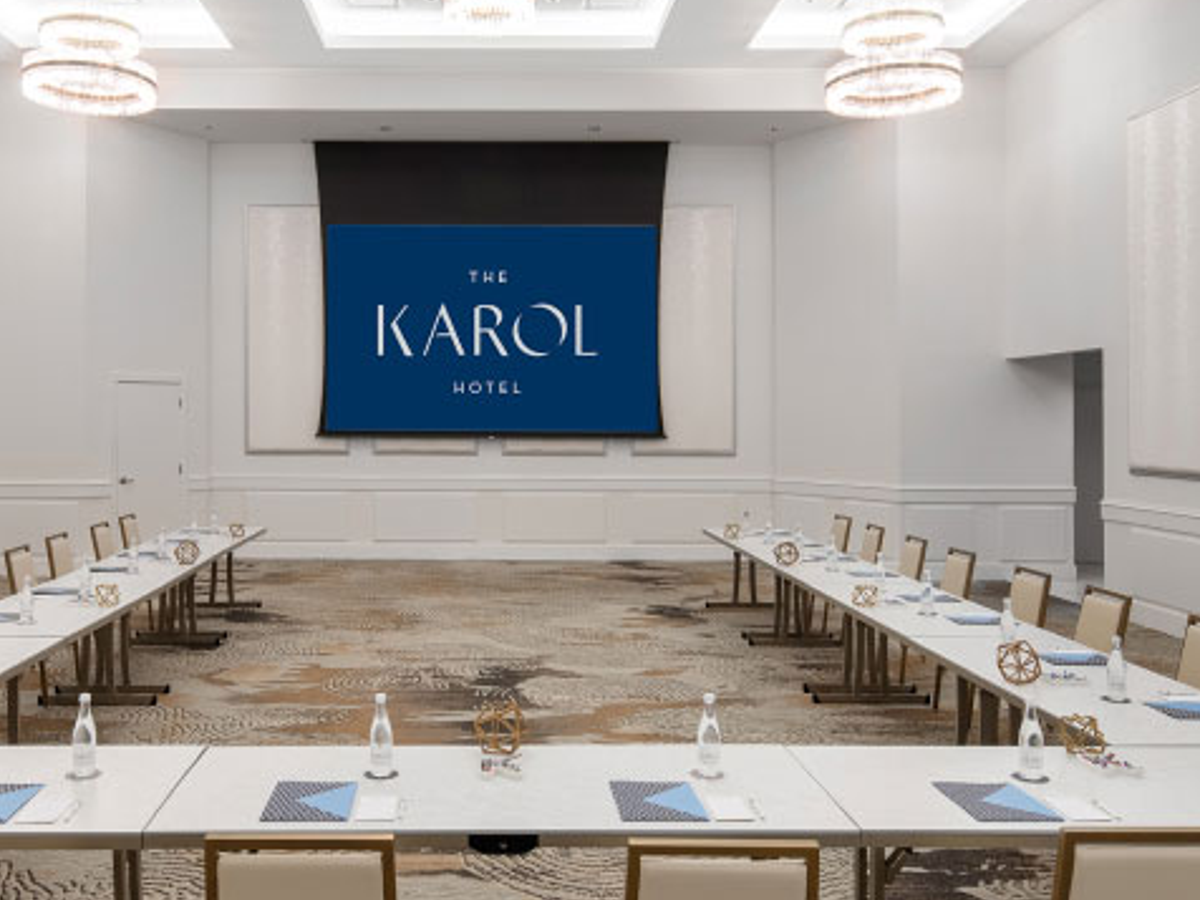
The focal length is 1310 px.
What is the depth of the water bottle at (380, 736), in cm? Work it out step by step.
Edge pixels: (380, 692), (380, 780)
Physical size ~ 25.3 cm
Size in pixels = 780 - 692 = 88 px
Distance = focal length * physical size / size in pixels = 1310 * 25.3 / 88 = 376.6 cm
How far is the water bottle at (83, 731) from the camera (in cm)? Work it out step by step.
Edge pixels: (82, 693), (84, 780)
Physical size ~ 24.7 cm
Size in pixels = sqrt((84 - 82)**2 + (780 - 693)**2) = 87 px
Distance = focal length * physical size / size in pixels = 1310 * 24.7 / 87 = 371.9 cm
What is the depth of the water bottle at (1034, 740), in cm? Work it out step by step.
Edge pixels: (1026, 707), (1033, 784)
Physical size ~ 22.2 cm
Size in pixels = sqrt((1033 - 1026)**2 + (784 - 707)**2) = 77 px
Distance = focal length * physical size / size in pixels = 1310 * 22.2 / 77 = 377.7 cm
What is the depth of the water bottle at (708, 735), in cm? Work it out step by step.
Edge pixels: (709, 692), (707, 779)
Physical size ~ 25.2 cm
Size in pixels = sqrt((709 - 707)**2 + (779 - 692)**2) = 87 px
Distance = focal length * physical size / size in pixels = 1310 * 25.2 / 87 = 379.4 cm
